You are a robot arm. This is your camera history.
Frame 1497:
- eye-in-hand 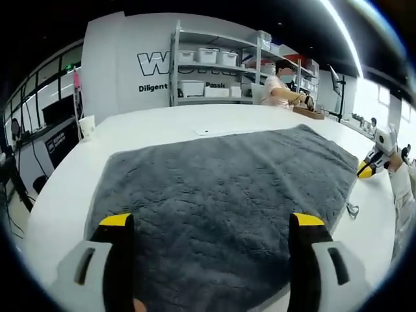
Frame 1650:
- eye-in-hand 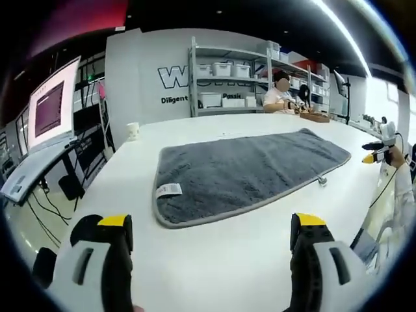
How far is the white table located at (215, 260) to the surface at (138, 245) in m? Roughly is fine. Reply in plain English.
The distance of the white table located at (215, 260) from the surface at (138, 245) is about 0.1 metres.

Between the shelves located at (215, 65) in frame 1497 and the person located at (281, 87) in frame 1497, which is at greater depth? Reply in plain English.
Between the shelves located at (215, 65) in frame 1497 and the person located at (281, 87) in frame 1497, the more distant from the lens is the shelves.

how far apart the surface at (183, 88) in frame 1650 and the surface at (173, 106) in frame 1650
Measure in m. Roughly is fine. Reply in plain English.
Measured point to point, the surface at (183, 88) in frame 1650 and the surface at (173, 106) in frame 1650 are 0.4 metres apart.

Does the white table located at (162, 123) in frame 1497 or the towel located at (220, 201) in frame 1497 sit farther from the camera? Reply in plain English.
In terms of distance to the camera, between the white table located at (162, 123) in frame 1497 and the towel located at (220, 201) in frame 1497 the larger belongs to the white table.

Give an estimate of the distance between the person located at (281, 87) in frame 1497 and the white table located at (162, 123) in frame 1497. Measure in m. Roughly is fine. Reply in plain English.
Taking depth into account, the person located at (281, 87) in frame 1497 and the white table located at (162, 123) in frame 1497 are 1.3 metres apart.

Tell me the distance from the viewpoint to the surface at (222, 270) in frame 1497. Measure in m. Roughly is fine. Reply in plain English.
Looking through the camera, the surface at (222, 270) in frame 1497 is about 0.1 metres away.

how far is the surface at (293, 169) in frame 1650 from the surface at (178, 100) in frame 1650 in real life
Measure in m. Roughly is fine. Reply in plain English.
The distance of the surface at (178, 100) in frame 1650 from the surface at (293, 169) in frame 1650 is about 2.7 metres.

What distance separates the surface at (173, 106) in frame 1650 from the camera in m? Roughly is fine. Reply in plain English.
Looking through the camera, the surface at (173, 106) in frame 1650 is about 2.6 metres away.

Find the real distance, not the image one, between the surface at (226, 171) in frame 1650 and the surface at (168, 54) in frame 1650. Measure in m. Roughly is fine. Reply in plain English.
Measured point to point, the surface at (226, 171) in frame 1650 and the surface at (168, 54) in frame 1650 are 2.8 metres apart.

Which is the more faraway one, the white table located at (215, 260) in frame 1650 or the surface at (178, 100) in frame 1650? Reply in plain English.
As for the white table located at (215, 260) in frame 1650 and the surface at (178, 100) in frame 1650, the farther away is the surface at (178, 100) in frame 1650.

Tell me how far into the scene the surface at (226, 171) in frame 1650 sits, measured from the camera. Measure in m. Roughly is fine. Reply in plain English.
Along the camera's viewing axis, the surface at (226, 171) in frame 1650 is 0.3 metres out.

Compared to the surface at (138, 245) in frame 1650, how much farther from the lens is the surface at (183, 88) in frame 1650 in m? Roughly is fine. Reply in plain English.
The surface at (183, 88) in frame 1650 is farther from the camera than the surface at (138, 245) in frame 1650 by 2.3 metres.

